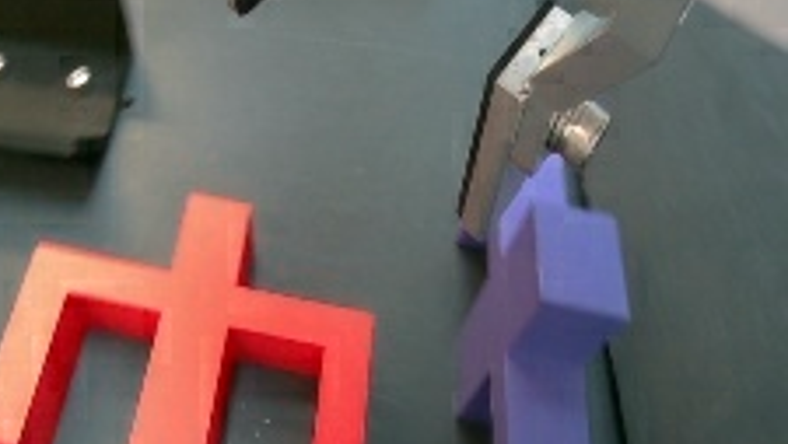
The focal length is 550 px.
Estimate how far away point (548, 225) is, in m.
0.191
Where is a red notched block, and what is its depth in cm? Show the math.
Position in the image: (201, 316)
Edge pixels: (14, 309), (366, 387)
Size in pixels = sqrt((366 - 14)**2 + (387 - 309)**2) = 361 px
Physical size ~ 15.5 cm
Depth = focal length * physical size / size in pixels = 550 * 15.5 / 361 = 23.6 cm
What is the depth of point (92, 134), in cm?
29.9
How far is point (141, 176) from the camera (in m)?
0.305
